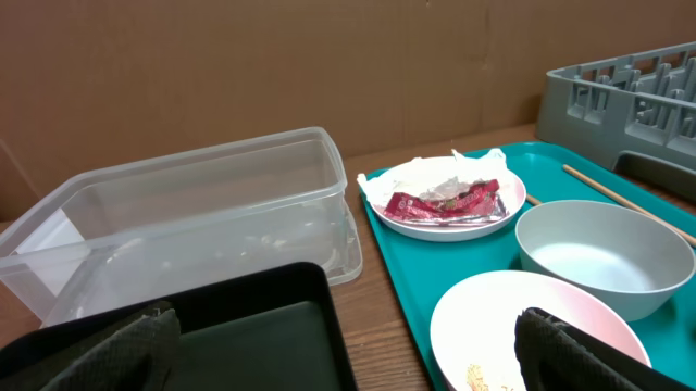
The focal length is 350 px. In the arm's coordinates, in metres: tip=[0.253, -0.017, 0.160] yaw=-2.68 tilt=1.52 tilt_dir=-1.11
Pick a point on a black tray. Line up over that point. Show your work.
Black tray: at (240, 337)
Going straight down, the gripper lands: below the picture
Error right in the picture ~ -0.116 m
Error up in the picture ~ 0.144 m
Picture right, in the arm's axes = (cos(yaw), sin(yaw)) = (cos(-2.68), sin(-2.68)) = (-0.895, -0.445)
Picture up, in the arm's axes = (-sin(yaw), cos(yaw)) = (0.445, -0.895)
Move = error right * picture right + error up * picture up = -0.116 * (-0.895, -0.445) + 0.144 * (0.445, -0.895) = (0.168, -0.077) m
Target = tip + move = (0.253, -0.017) + (0.168, -0.077) = (0.421, -0.094) m
Distance to move = sqrt(0.168**2 + (-0.077)**2) = 0.185 m
Lined up before moving (within 0.02 m)? 0.185 >= 0.02, so no
